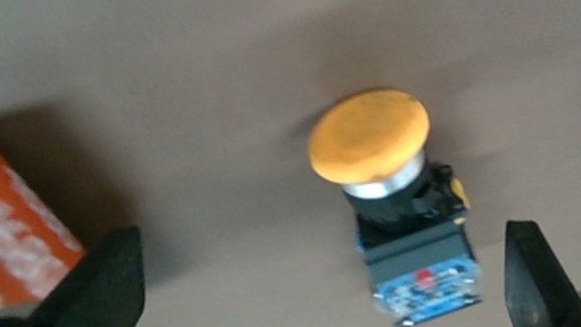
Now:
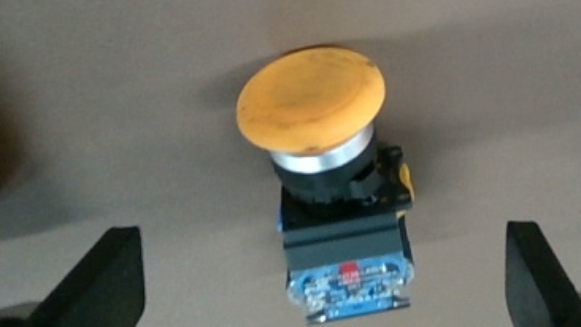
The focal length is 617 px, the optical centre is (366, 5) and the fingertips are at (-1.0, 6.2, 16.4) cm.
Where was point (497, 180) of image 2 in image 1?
[541, 179]
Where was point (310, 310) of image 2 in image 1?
[395, 317]
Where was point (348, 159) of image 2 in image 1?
[408, 181]
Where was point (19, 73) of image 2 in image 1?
[128, 152]
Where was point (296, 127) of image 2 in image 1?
[360, 161]
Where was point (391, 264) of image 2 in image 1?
[459, 266]
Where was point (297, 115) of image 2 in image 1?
[360, 151]
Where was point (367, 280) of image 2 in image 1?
[441, 283]
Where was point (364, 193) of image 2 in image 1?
[426, 208]
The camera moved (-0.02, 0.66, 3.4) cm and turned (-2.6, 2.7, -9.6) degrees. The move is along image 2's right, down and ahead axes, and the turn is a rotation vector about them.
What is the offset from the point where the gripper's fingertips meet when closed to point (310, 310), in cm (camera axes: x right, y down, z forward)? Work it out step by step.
Match in image 1: (395, 317)
Lens distortion: small
Corrected for the turn = (395, 317) rotated by (2.6, -2.7, 9.6) degrees = (317, 281)
Shift in y = 281 - 310 = -29 px
Pixels from centre = 281 - 5 = 276 px
Depth = (focal length * move down - pixels from centre * move ahead) / shift = (617 * 0.66 - 276 * 3.4) / (-29) = (407.22 - 938.4) / (-29) = -531.18 / (-29) = 18.3 cm
Right of the camera = (x - centre x) * depth / focal length = (310 - 366) * 18.3 / 617 = -1.7 cm
Down from the camera = (y - centre y) * depth / focal length = (310 - 5) * 18.3 / 617 = 9.0 cm
Offset = (right, down, depth) - fingertips = (-1.7, 9.0, 18.3) - (-1.0, 6.2, 16.4) = (-0.7, 2.8, 1.9) cm
Is that point where the fingertips would close? no
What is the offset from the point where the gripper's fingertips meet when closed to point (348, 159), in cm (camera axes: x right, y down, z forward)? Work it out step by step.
Match in image 1: (408, 181)
Lens distortion: small
Corrected for the turn = (408, 181) rotated by (2.6, -2.7, 9.6) degrees = (351, 153)
Shift in y = 153 - 159 = -6 px, too small to triangulate
Depth by eye ≈ 15.9 cm
Right of the camera = (x - centre x) * depth / focal length = (348 - 366) * 15.9 / 617 = -0.5 cm
Down from the camera = (y - centre y) * depth / focal length = (159 - 5) * 15.9 / 617 = 4.0 cm
Offset = (right, down, depth) - fingertips = (-0.5, 4.0, 15.9) - (-1.0, 6.2, 16.4) = (0.5, -2.2, -0.5) cm
Is that point where the fingertips would close? no
